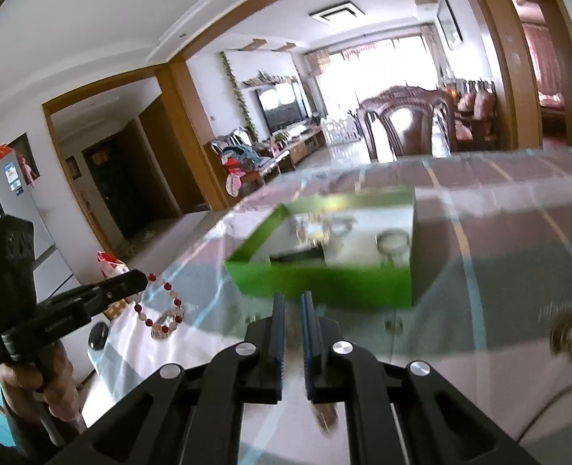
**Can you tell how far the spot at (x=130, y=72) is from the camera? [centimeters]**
Looks like 225.0 centimeters.

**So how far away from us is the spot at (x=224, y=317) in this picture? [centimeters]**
The camera is 38.3 centimeters from the spot at (x=224, y=317).

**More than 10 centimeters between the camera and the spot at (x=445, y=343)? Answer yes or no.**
yes

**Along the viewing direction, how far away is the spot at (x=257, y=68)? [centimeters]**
It's roughly 402.1 centimeters from the lens.

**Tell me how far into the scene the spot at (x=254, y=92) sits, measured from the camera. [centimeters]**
Somewhere near 399.8 centimeters.

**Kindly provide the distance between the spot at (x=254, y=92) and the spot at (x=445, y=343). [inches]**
It's about 184.3 inches.

